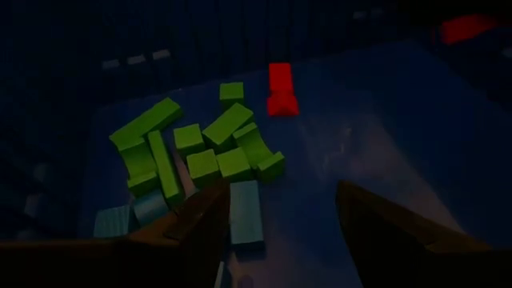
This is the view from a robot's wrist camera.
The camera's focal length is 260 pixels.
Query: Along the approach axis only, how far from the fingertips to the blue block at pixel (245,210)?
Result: 4.1in
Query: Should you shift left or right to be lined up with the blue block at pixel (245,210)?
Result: left
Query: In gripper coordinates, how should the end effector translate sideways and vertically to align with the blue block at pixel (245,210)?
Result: left: 0.7in, down: 3.3in
